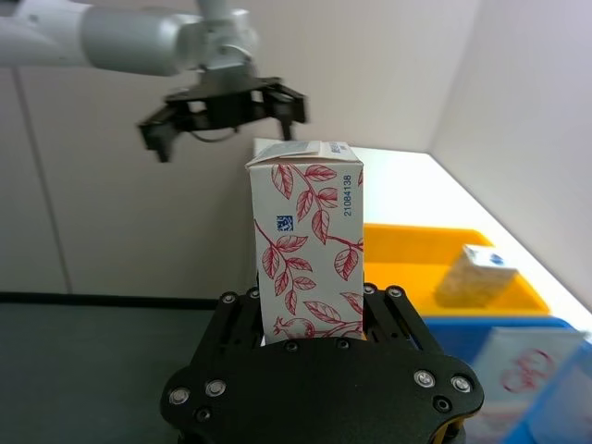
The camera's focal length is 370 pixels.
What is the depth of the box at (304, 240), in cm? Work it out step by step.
True size: about 3.7 cm
Opposite edges: (256, 244), (362, 237)
Size in pixels = sqrt((362 - 256)^2 + (244 - 237)^2) = 106 px
Depth = focal length * true size / size in pixels = 370 * 3.7 / 106 = 12.9 cm
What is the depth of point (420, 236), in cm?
52.4
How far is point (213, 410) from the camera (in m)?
0.10
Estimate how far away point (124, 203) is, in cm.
98.9
